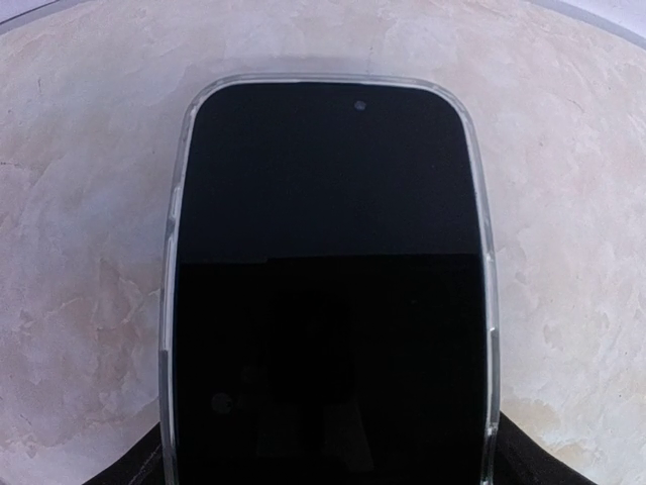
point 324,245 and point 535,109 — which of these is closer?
point 324,245

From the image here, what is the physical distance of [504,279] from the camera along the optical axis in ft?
0.363

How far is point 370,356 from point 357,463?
1.14 inches

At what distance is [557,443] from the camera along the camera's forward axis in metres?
0.098

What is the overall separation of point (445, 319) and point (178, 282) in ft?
0.238

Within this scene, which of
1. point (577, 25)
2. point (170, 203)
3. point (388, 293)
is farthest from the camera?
point (577, 25)

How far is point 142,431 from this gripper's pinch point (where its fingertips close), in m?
0.061

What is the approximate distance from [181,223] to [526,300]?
11.4cm

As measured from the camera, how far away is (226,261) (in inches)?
3.63

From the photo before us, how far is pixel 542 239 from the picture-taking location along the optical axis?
0.114 metres

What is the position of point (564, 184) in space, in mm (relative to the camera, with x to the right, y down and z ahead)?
(97, -24, 120)

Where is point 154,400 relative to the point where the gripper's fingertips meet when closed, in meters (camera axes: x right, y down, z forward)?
(-0.055, -0.001, 0.003)

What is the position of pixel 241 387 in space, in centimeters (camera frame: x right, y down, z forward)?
(-2.1, 3.7, 8.5)

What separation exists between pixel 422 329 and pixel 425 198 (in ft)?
0.118

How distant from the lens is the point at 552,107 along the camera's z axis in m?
0.128

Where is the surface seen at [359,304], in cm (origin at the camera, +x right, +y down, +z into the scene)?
(0.9, 1.6, 9.0)

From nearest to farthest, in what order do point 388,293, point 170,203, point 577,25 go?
point 388,293
point 170,203
point 577,25

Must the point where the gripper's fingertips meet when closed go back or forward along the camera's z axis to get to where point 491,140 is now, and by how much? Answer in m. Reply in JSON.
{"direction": "forward", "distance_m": 0.027}

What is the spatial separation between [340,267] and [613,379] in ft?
0.406

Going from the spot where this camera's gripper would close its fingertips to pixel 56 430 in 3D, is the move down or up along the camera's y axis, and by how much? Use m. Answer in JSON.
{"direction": "down", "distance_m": 0.018}

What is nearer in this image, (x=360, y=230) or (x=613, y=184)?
(x=360, y=230)

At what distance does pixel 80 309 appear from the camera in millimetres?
102

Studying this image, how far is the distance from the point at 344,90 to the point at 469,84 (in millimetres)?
59

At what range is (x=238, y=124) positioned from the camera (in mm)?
100

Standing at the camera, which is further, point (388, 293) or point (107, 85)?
point (107, 85)

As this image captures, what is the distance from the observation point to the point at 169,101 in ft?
0.392

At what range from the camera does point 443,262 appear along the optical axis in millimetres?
93
